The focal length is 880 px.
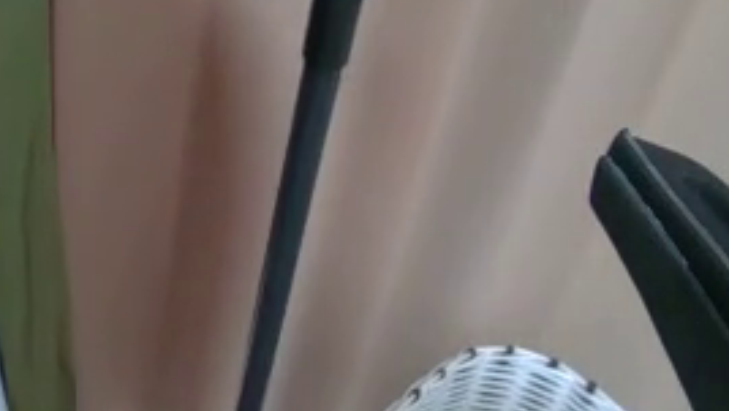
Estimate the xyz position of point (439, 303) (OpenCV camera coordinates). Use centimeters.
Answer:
(6.6, 9.2, 84.6)

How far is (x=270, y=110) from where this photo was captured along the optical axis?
0.741 metres

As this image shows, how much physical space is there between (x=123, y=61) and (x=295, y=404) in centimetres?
45.3

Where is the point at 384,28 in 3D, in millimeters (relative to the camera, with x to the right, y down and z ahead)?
(12, -130, 662)

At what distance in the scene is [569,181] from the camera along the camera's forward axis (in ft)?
2.444

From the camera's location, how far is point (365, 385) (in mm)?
938

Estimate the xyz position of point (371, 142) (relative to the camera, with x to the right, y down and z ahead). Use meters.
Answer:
(0.003, -0.050, 0.729)

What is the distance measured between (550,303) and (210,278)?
1.065ft

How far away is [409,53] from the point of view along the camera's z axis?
2.214ft

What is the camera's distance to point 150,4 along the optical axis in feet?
2.164

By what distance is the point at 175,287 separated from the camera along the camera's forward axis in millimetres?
888

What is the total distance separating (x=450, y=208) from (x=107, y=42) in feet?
1.040

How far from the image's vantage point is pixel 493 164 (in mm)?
736

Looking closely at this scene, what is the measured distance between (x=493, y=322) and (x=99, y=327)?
39.9cm

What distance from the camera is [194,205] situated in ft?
2.682

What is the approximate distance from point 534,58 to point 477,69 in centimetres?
4.1

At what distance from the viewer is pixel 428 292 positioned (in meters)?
0.839
